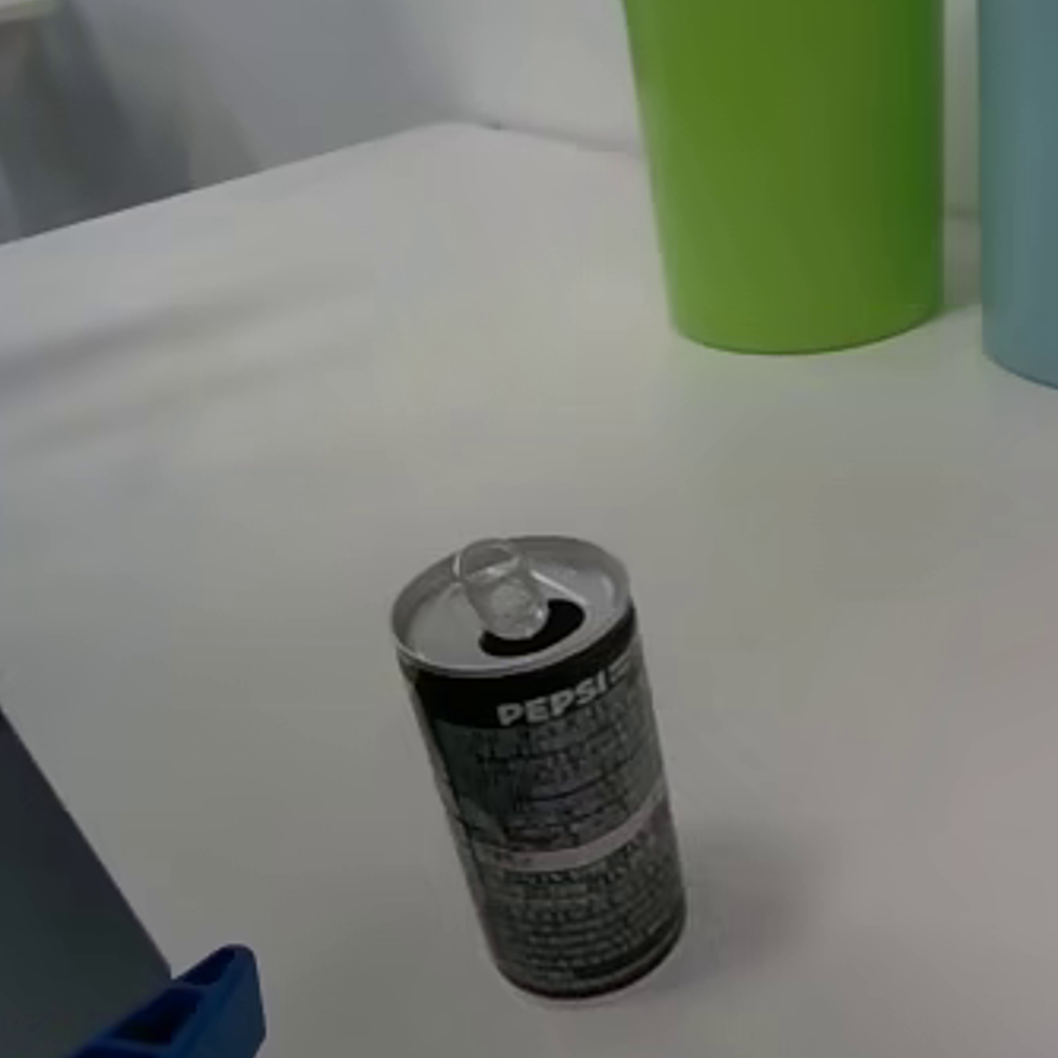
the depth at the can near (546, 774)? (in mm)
Looks like 262 millimeters.
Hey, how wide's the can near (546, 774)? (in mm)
That'd be about 50 millimeters.
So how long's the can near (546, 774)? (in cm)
I'd guess 11.4 centimeters.
